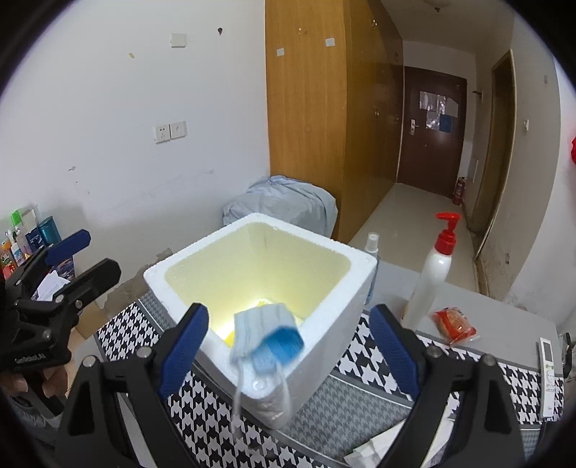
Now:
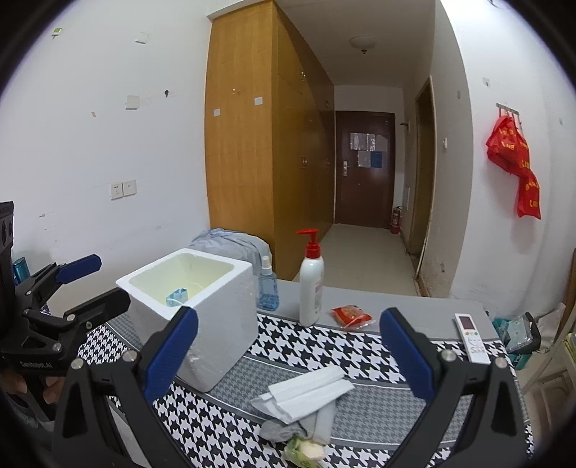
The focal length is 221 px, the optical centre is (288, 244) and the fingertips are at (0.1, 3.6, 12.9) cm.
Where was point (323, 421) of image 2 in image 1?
out of view
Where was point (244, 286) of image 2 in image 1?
[362, 295]
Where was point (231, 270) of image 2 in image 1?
[348, 271]
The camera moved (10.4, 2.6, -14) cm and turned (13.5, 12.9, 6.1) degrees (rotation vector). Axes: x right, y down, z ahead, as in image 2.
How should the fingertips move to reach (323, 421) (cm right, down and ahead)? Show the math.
Same point in image 1: out of view, so can't triangulate
Estimated depth ≈ 20.2 cm
Right of the camera ≈ 4.3 cm
Down from the camera ≈ 21.4 cm
Offset = (right, down, depth) − fingertips = (4.3, 21.4, 20.2) − (0.1, 3.6, 12.9) = (4.2, 17.8, 7.3) cm
Between the fingers? no
